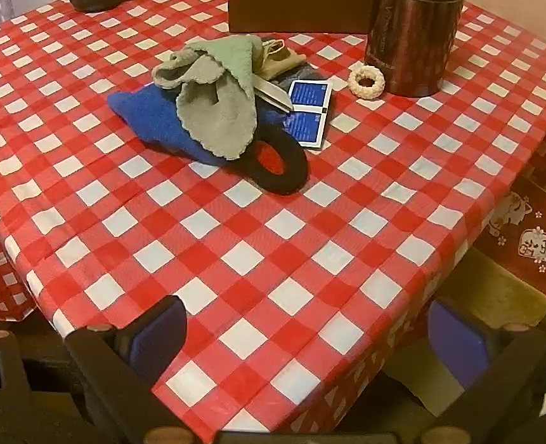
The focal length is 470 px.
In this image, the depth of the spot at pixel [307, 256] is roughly 41.5 cm.
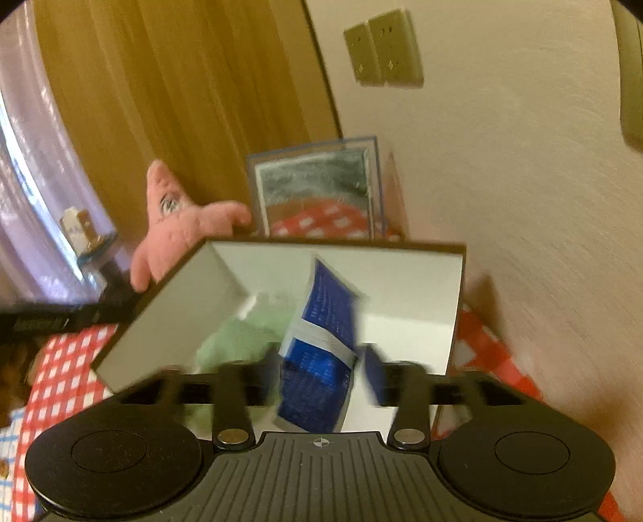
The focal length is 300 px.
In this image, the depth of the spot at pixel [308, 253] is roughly 33.4 cm.
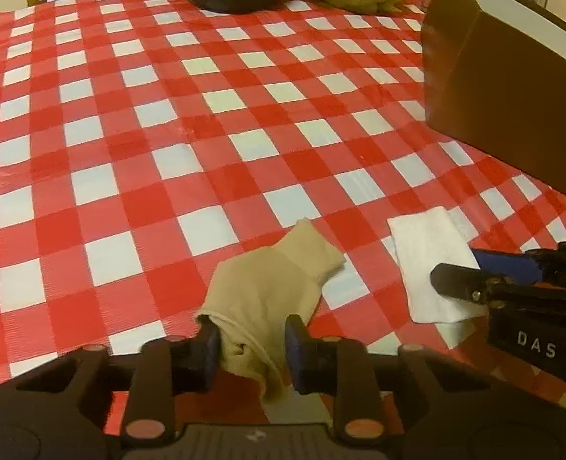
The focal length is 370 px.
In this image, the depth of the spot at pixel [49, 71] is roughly 26.4 cm.
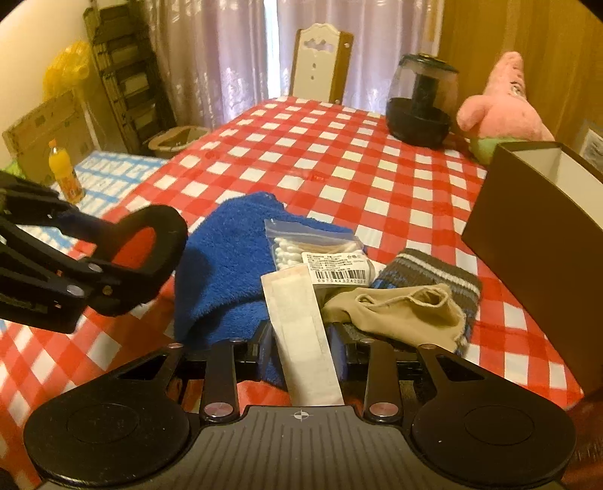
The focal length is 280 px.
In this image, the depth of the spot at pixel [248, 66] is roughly 132.5 cm.
